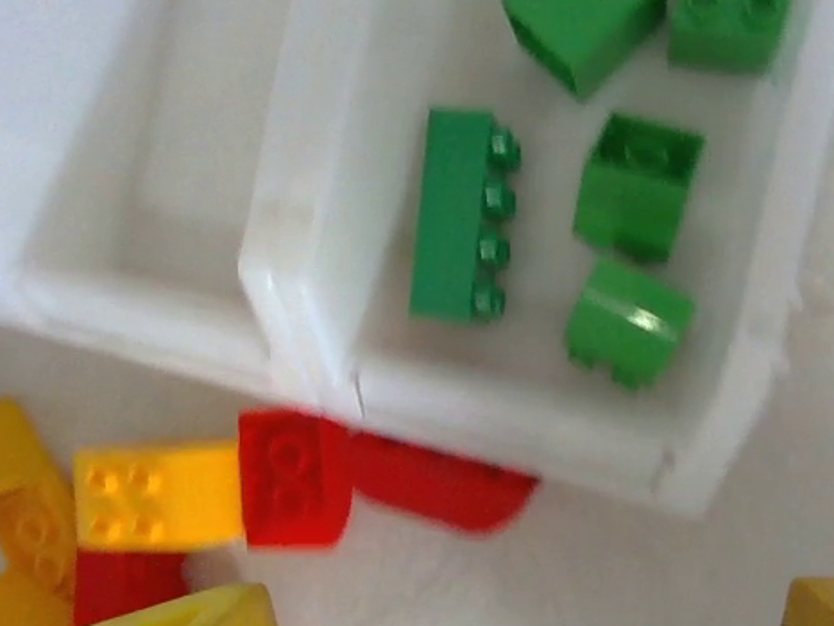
Q1. To approach the small green studded plastic brick at pixel <729, 16> from the side facing the green lego at pixel <471, 151>, do I come in from the right or left, in the camera view?
A1. left

Q2. Which direction, right or left in the image, do you nudge the small green studded plastic brick at pixel <729, 16> to move it nearer the green lego at pixel <471, 151>?
A2. left

